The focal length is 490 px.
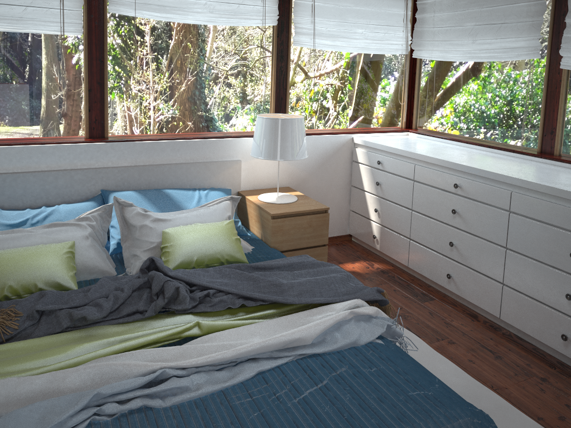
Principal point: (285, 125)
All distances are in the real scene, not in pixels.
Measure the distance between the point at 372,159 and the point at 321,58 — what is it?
92cm

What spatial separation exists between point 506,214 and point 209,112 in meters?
2.09

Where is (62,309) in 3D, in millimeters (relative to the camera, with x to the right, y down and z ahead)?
(-925, 759, 2015)

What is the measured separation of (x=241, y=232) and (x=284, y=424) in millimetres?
1743

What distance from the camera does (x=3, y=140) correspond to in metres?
3.03

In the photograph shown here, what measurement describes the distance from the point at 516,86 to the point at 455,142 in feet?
2.05

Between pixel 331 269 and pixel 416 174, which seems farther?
pixel 416 174

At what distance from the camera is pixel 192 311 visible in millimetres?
2060

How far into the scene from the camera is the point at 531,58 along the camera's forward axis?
3259 millimetres

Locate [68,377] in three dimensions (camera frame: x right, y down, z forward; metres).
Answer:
(-0.73, 0.84, 1.63)

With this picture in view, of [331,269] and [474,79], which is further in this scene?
[474,79]

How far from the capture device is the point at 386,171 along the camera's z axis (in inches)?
145

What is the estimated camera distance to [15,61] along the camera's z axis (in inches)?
118

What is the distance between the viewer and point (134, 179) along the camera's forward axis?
3241 millimetres

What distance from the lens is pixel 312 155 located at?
3.88 meters

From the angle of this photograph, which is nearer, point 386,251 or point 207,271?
point 207,271

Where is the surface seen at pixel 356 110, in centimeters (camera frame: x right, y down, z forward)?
(61, -14, 419)

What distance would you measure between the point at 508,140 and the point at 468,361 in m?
1.68

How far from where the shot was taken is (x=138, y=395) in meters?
1.59

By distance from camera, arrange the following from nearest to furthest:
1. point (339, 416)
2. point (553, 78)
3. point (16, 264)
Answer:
point (339, 416) → point (16, 264) → point (553, 78)

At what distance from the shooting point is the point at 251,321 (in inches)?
81.1

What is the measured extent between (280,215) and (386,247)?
1025mm

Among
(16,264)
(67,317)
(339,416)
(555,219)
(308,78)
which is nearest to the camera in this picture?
(339,416)
